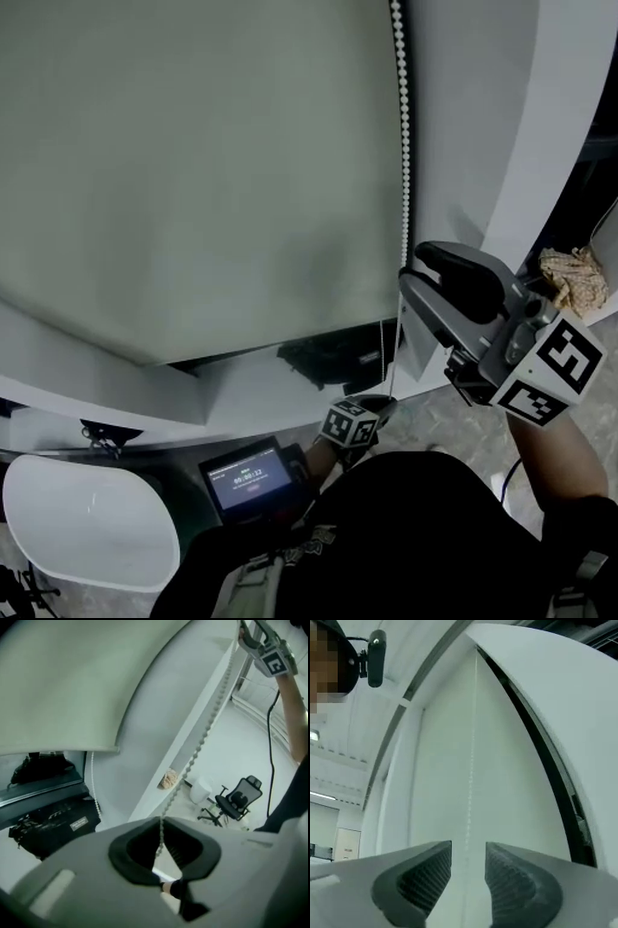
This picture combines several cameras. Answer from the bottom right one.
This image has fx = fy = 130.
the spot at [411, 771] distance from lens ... 83.9 centimeters
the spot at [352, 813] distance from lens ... 395.3 centimeters
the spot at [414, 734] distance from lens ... 99.7 centimeters
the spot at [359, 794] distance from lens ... 341.4 centimeters
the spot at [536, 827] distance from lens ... 19.1 centimeters
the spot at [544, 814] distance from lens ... 19.0 centimeters
